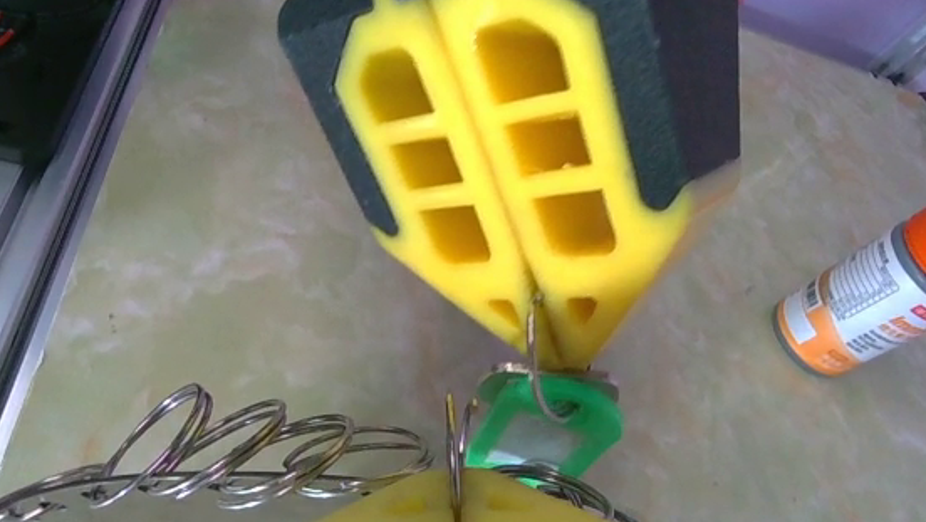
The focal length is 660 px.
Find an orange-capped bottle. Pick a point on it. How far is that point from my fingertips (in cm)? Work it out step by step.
Where the fingertips would meet: pixel (456, 503), depth ≈ 9.3 cm
Orange-capped bottle: pixel (903, 284), depth ≈ 31.7 cm
Forward = object depth - fingertip depth = 31.7 - 9.3 = 22.4 cm
Right of the fingertips ≈ 22.3 cm
Down from the fingertips ≈ -1.9 cm
Total distance = sqrt(forward^2 + right^2 + down^2) = sqrt(22.4^2 + 22.3^2 + (-1.9)^2) = 31.7 cm
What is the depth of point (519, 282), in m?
0.098
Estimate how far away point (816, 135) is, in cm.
54.2
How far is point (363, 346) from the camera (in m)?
0.281
